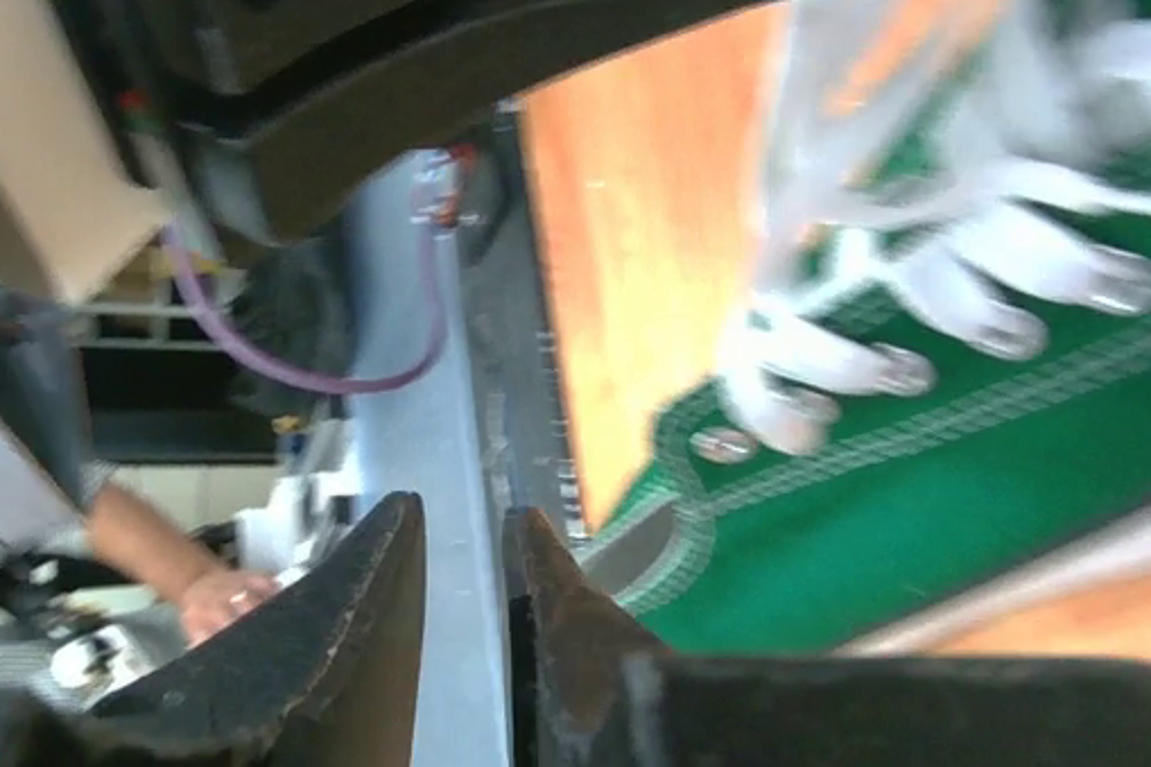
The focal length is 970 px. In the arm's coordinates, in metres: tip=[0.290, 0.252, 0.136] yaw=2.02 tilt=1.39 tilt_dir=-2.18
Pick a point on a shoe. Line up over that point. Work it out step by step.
Shoe: pixel (998, 494)
Where the gripper would land: (901, 519)
Error right in the picture ~ 0.017 m
Error up in the picture ~ 0.004 m
Picture right, in the arm's axes = (cos(yaw), sin(yaw)) = (cos(2.02), sin(2.02)) = (-0.434, 0.901)
Picture up, in the arm's axes = (-sin(yaw), cos(yaw)) = (-0.901, -0.434)
Move = error right * picture right + error up * picture up = 0.017 * (-0.434, 0.901) + 0.004 * (-0.901, -0.434) = (-0.011, 0.014) m
Goal = tip + move = (0.290, 0.252) + (-0.011, 0.014) = (0.279, 0.266) m
Length of the move = sqrt((-0.011)**2 + 0.014**2) = 0.018 m
Lined up already (within 0.02 m)? 0.018 < 0.02, so yes
